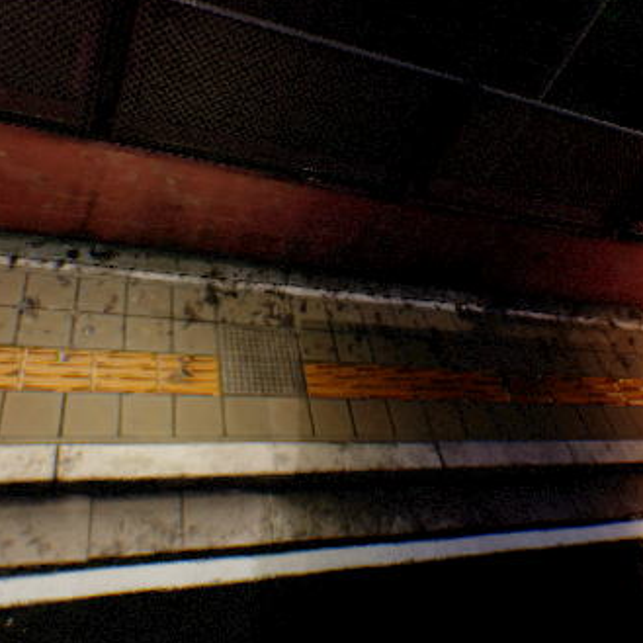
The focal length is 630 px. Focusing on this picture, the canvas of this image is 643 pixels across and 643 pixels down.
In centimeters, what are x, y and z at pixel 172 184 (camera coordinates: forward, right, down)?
(486, -115, -109)

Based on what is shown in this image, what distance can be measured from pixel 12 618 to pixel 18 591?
0.13 metres

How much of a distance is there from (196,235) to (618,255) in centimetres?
454

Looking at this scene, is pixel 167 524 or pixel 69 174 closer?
pixel 167 524

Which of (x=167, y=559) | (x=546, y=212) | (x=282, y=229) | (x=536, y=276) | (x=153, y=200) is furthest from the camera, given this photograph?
(x=536, y=276)

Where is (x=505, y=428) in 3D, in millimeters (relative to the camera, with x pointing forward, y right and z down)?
(5589, 1623, 901)

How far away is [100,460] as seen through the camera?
13.8 ft

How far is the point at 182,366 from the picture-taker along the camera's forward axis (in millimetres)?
4812

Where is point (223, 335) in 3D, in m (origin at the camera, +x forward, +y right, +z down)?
(5.13, -0.76, 0.07)

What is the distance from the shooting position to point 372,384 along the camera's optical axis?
5.35m

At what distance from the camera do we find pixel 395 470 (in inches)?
195

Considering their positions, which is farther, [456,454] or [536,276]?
[536,276]

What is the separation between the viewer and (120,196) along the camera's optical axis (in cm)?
486

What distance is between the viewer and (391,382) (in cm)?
545

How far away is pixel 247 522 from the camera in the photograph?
4502 mm

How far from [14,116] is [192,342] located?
2022 mm

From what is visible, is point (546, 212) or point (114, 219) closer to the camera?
point (114, 219)

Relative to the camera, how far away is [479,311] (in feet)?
21.3

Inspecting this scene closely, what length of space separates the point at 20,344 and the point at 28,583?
1474 mm

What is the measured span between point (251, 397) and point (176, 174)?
178cm

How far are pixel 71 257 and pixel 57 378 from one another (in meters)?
1.10

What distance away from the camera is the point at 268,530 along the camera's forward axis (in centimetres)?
452

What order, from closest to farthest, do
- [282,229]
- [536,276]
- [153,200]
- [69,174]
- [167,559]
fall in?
[167,559], [69,174], [153,200], [282,229], [536,276]
